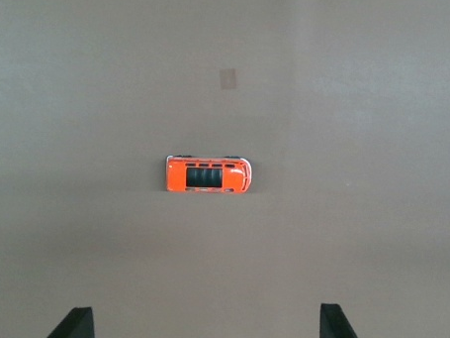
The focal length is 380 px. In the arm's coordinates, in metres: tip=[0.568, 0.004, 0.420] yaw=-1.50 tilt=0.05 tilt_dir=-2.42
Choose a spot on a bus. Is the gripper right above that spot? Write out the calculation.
Bus: pixel (208, 174)
Where the gripper would land: (219, 179)
Offset right in the image ≈ -0.016 m
Offset up in the image ≈ 0.006 m
Image right, in the arm's axes = (cos(yaw), sin(yaw)) = (cos(-1.50), sin(-1.50)) = (0.071, -0.997)
Image up, in the arm's axes = (-sin(yaw), cos(yaw)) = (0.997, 0.071)
Move = offset right * image right + offset up * image up = -0.016 * (0.071, -0.997) + 0.006 * (0.997, 0.071) = (0.005, 0.016) m
Target = tip + move = (0.568, 0.004) + (0.005, 0.016) = (0.573, 0.020) m
Distance to move = sqrt(0.005^2 + 0.016^2) = 0.017 m
Lined up (within 0.02 m)? 0.017 < 0.02, so yes
